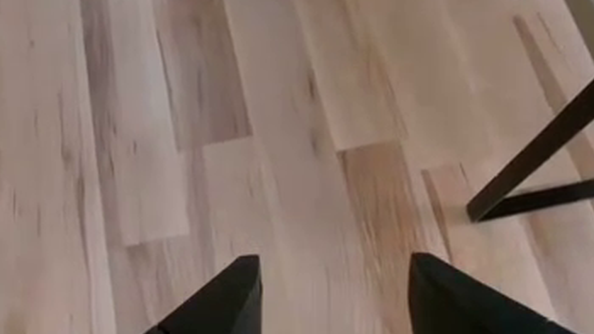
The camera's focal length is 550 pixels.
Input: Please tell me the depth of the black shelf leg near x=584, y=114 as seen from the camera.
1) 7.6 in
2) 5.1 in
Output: 1
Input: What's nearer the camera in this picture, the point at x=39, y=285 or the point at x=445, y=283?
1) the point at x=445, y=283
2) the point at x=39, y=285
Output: 1
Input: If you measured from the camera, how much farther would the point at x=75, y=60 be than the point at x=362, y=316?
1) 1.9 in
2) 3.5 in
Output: 1
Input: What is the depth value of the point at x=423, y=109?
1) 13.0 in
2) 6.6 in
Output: 1
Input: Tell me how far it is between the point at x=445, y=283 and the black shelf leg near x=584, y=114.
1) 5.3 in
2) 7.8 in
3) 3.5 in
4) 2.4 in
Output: 1
